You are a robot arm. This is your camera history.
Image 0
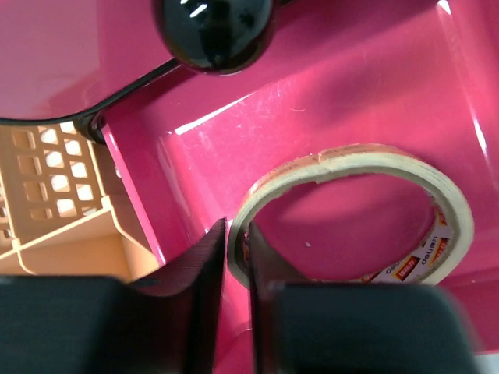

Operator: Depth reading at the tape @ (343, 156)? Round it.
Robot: 11 cm.
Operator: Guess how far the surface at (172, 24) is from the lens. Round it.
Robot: 7 cm.
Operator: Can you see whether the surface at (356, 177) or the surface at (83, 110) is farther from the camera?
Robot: The surface at (356, 177).
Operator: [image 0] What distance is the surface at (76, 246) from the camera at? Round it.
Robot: 23 cm.
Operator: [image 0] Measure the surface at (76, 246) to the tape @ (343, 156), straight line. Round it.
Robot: 21 cm.
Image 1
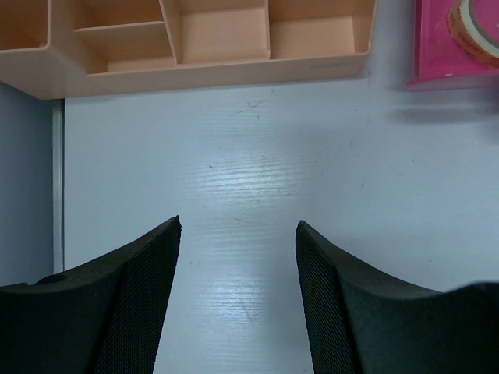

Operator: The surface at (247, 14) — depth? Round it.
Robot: 27 cm.
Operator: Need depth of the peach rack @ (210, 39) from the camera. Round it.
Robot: 27 cm.
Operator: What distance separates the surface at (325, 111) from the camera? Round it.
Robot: 29 cm.
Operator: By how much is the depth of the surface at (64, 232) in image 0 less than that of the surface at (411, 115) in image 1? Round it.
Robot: 10 cm.
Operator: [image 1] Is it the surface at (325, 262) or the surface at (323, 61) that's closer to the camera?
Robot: The surface at (325, 262).
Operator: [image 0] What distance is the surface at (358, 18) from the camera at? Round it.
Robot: 13 cm.
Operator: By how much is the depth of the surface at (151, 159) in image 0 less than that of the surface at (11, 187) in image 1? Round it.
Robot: 13 cm.
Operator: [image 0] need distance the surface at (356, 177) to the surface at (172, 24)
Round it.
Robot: 10 cm.
